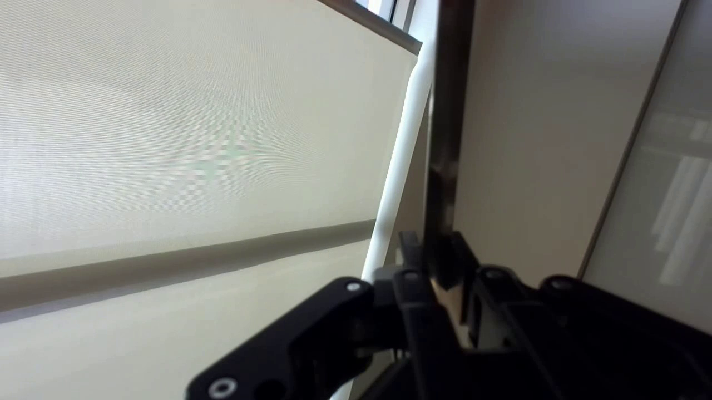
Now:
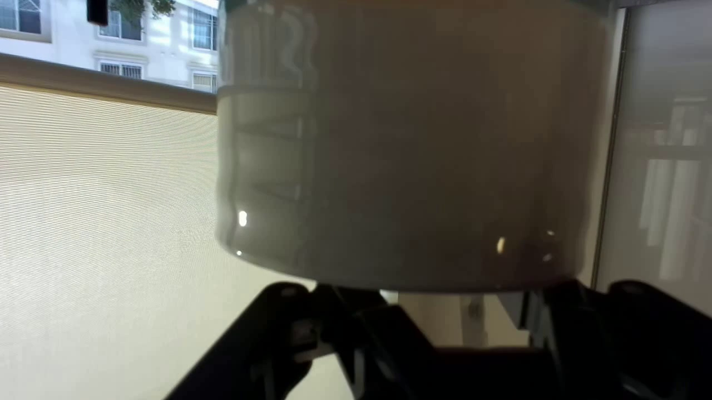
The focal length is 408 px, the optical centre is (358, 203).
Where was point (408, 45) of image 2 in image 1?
out of view
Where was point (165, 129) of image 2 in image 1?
out of view
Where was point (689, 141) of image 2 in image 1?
out of view
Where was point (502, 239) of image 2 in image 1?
moved
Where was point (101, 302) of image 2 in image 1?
[99, 113]
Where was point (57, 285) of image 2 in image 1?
[56, 77]
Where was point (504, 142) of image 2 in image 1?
out of view
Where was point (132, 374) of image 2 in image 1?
[122, 199]
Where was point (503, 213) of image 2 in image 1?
moved
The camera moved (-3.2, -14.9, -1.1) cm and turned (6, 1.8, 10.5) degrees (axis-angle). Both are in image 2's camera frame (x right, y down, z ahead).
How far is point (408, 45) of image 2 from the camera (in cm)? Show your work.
Same point in image 1: out of view, so can't triangulate
Estimated depth ≈ 9.0 cm
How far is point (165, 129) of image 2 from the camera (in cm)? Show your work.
Same point in image 1: out of view, so can't triangulate
Estimated depth ≈ 65.6 cm
